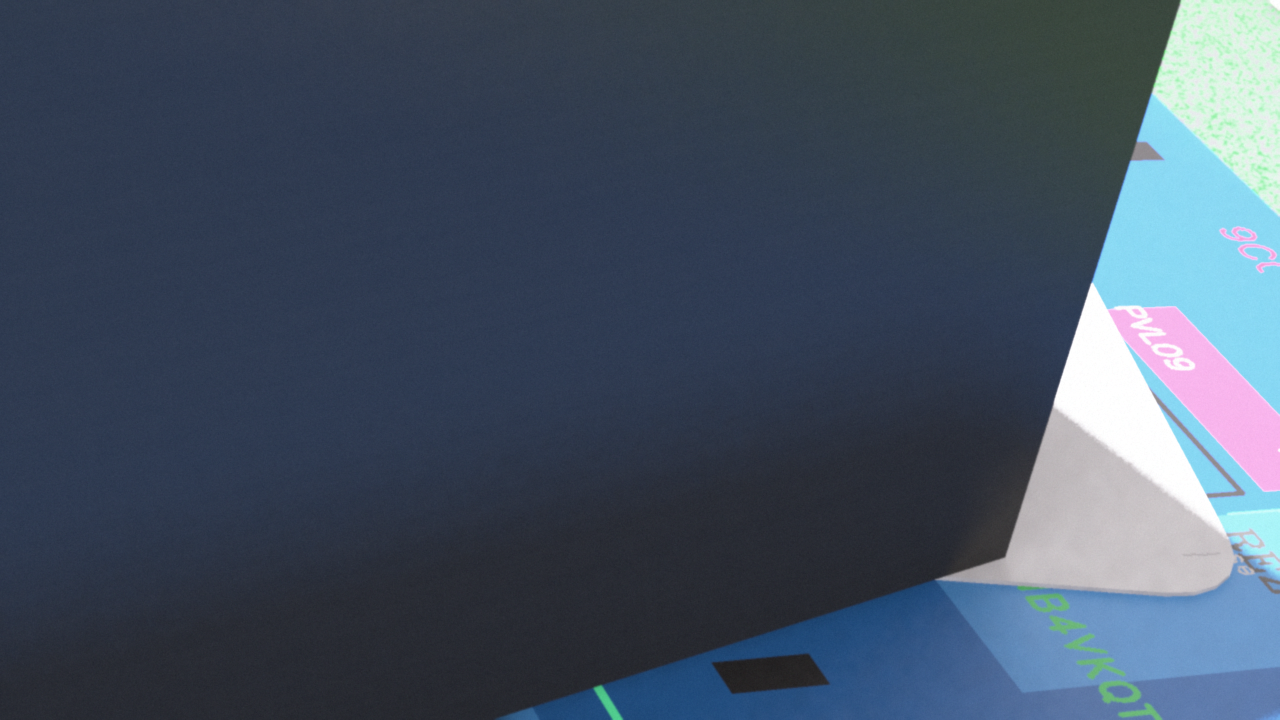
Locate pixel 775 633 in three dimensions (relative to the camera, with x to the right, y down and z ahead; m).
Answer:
(0.021, 0.043, 0.538)

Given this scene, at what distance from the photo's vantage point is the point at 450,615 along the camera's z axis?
1.588ft

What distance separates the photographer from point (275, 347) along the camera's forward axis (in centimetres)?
43.3

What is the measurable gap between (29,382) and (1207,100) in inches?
87.85

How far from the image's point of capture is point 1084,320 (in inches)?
25.39

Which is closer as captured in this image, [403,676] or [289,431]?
[289,431]

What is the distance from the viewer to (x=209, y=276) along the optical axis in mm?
419

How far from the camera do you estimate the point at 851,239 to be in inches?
19.57

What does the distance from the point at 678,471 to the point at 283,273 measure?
92mm

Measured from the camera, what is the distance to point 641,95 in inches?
17.79

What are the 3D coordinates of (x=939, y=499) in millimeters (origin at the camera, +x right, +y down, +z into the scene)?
(47, 22, 547)

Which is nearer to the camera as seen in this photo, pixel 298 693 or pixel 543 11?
pixel 543 11

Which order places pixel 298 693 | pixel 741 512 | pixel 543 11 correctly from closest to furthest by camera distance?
pixel 543 11, pixel 298 693, pixel 741 512

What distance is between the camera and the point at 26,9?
380 mm

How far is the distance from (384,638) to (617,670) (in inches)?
2.01

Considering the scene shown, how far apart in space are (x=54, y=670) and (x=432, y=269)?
0.229 ft

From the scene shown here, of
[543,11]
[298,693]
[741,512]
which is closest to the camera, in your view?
[543,11]

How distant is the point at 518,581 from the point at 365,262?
7.2 cm

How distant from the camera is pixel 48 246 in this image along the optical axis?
0.40m

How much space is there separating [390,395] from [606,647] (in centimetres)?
7.6

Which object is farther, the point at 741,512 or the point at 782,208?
the point at 741,512

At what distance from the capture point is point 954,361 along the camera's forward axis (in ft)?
1.74

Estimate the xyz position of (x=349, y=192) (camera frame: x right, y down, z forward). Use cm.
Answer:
(-3.6, -2.1, 42.7)
